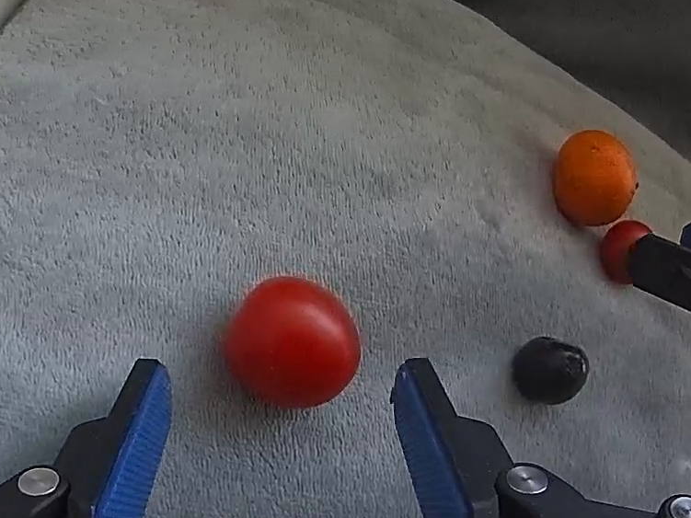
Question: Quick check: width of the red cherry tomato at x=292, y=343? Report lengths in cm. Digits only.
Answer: 3.2

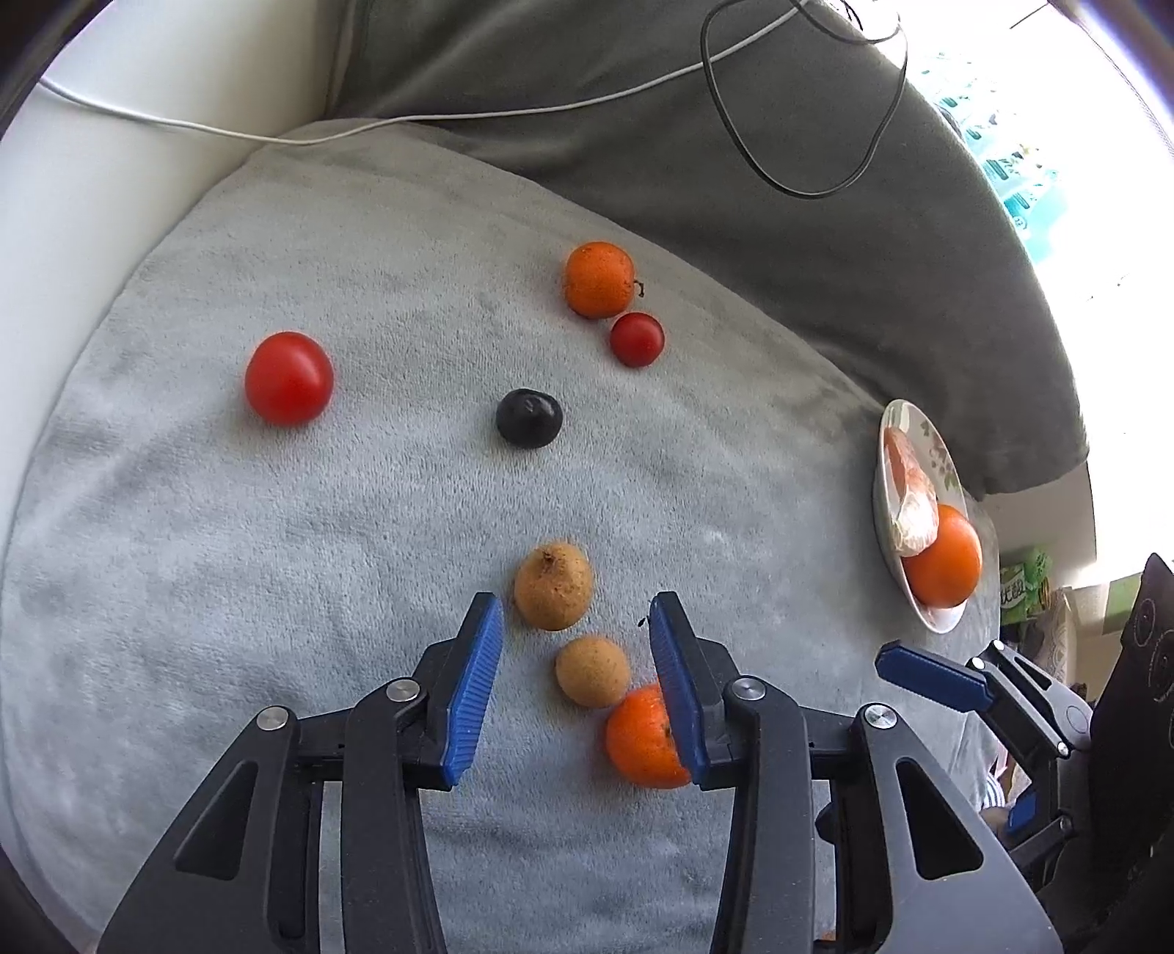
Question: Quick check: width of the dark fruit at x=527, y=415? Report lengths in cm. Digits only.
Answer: 2.4

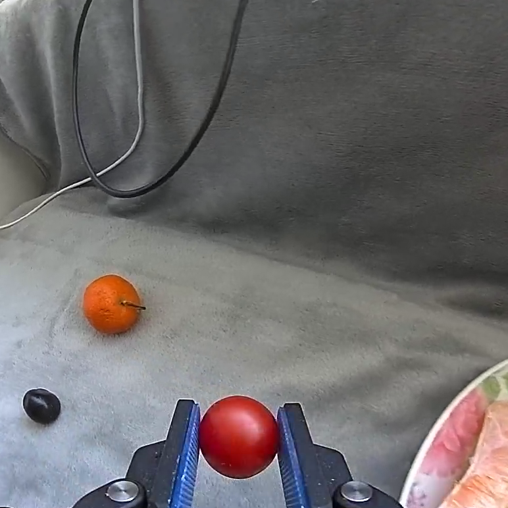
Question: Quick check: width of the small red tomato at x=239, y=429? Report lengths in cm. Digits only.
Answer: 2.4

